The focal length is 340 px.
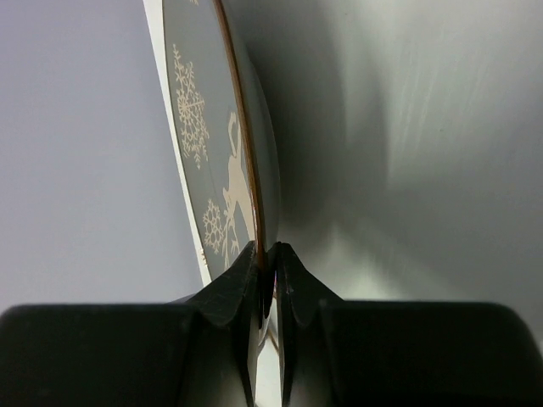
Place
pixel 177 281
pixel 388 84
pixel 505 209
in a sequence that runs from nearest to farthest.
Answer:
1. pixel 505 209
2. pixel 388 84
3. pixel 177 281

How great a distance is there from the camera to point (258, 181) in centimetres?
10.9

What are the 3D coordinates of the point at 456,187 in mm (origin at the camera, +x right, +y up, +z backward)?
(52, 4, -92)

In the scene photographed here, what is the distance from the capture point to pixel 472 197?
8.8 cm

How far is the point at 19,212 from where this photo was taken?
440mm

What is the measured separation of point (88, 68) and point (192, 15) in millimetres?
279

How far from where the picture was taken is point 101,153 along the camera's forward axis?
0.457m

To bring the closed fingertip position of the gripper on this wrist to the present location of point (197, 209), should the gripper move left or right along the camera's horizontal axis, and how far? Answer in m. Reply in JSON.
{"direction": "left", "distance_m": 0.062}

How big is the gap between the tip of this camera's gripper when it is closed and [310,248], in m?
0.039

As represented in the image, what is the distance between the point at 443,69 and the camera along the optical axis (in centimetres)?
8.6

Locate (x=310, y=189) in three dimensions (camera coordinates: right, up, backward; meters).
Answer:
(0.020, 0.006, -0.164)

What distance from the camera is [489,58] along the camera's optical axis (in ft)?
0.248

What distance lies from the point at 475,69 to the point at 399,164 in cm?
3.6

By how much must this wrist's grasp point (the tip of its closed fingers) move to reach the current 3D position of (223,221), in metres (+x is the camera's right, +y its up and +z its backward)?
(-0.032, 0.007, -0.091)

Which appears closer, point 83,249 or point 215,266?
point 215,266

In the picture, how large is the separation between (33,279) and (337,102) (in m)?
0.545

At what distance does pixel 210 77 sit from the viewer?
0.631 feet

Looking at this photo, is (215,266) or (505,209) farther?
(215,266)

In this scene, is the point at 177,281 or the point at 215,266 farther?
the point at 177,281

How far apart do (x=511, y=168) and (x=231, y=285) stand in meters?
0.076

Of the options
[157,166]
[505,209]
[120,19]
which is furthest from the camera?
[157,166]

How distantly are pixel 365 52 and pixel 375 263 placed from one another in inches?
3.09

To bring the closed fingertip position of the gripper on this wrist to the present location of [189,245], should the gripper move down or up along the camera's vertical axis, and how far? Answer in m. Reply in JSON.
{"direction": "down", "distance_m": 0.058}

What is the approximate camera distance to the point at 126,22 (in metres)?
0.400

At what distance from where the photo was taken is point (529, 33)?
68 millimetres

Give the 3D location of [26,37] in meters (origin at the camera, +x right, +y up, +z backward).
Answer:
(-0.265, 0.180, -0.362)

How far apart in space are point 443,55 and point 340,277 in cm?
10.7
